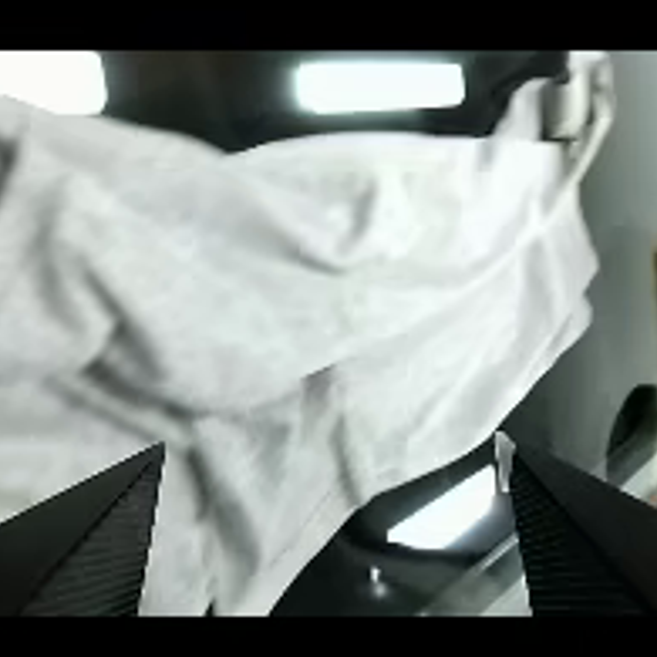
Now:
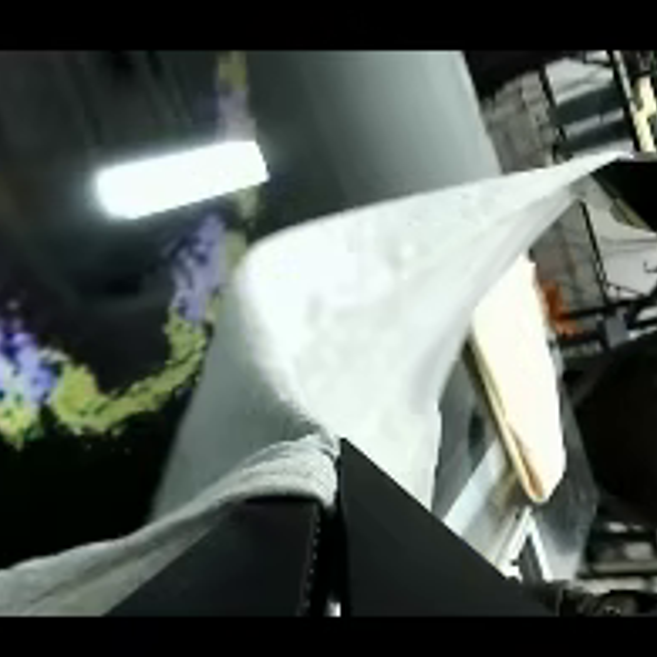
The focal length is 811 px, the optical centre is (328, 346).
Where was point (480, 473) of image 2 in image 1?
[647, 469]
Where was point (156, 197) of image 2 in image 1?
[430, 93]
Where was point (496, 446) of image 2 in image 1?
out of view
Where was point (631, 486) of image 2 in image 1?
out of view
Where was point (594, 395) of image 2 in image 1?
out of view
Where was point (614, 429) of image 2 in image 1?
out of view
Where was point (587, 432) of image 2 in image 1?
out of view
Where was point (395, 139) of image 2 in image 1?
out of view
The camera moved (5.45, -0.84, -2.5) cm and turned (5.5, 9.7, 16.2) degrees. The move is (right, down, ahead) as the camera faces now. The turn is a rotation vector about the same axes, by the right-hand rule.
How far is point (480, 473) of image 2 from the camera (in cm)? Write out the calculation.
Match in image 1: (647, 469)
Lens distortion: small
Without the rotation = (647, 469) rotated by (-5.5, -9.7, -16.2) degrees = (533, 468)
Parallax in x = 533 − 480 = 53 px
Pixels from centre = 533 − 328 = 205 px
Depth = (focal length × move right − pixels from centre × move ahead) ÷ parallax = (811 × 5.45 − 205 × (-2.5)) ÷ 53 = (4419.95 − (-512.5)) ÷ 53 = 4932.45 ÷ 53 = 93.1 cm
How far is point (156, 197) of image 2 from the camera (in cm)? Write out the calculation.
Match in image 1: (430, 93)
Lens distortion: small
Without the rotation = (430, 93) rotated by (-5.5, -9.7, -16.2) degrees = (231, 177)
Parallax in x = 231 − 156 = 75 px
Pixels from centre = 231 − 328 = -97 px
Depth = (focal length × move right − pixels from centre × move ahead) ÷ parallax = (811 × 5.45 − (-97) × (-2.5)) ÷ 75 = (4419.95 − 242.5) ÷ 75 = 4177.45 ÷ 75 = 55.7 cm
